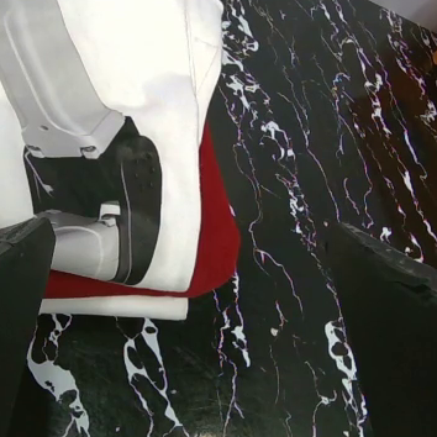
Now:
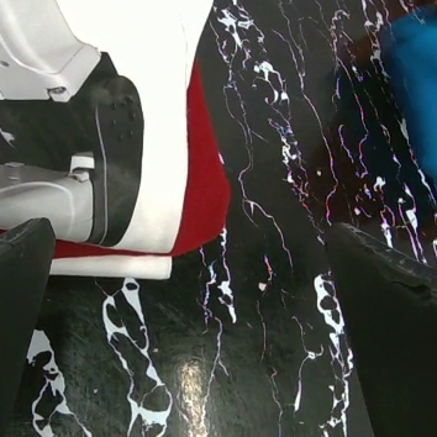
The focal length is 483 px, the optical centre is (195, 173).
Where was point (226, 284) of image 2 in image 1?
[239, 329]
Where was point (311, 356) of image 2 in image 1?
[325, 401]
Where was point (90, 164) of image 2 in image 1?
[117, 211]
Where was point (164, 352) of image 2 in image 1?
[182, 394]
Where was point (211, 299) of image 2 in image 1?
[226, 343]
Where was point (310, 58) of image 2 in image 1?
[314, 117]
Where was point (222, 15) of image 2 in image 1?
[230, 81]
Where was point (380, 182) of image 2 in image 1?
[386, 232]
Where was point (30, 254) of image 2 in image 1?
on the gripper
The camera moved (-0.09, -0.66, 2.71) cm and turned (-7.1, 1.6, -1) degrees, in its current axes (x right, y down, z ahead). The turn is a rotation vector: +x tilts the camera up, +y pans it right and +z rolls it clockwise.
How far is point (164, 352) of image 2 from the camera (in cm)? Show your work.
Same point in image 1: (182, 394)
Lens distortion: small
With the camera's turn undone = (182, 394) rotated by (7.1, -1.6, 1) degrees = (166, 325)
Parallax in y = 325 - 352 = -27 px
Pixels from centre = 325 - 173 = 152 px
Depth = (focal length · move down - pixels from centre · move ahead) / parallax = (483 · (-0.66) - 152 · 2.71) / (-27) = (-318.78 - 411.92) / (-27) = -730.7 / (-27) = 27.1 cm
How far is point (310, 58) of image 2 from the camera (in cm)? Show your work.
Same point in image 1: (314, 117)
Lens distortion: small
With the camera's turn undone = (314, 117) rotated by (7.1, -1.6, 1) degrees = (304, 58)
Parallax in x = 304 - 310 = -6 px, too small to triangulate
Estimated depth ≈ 47.0 cm
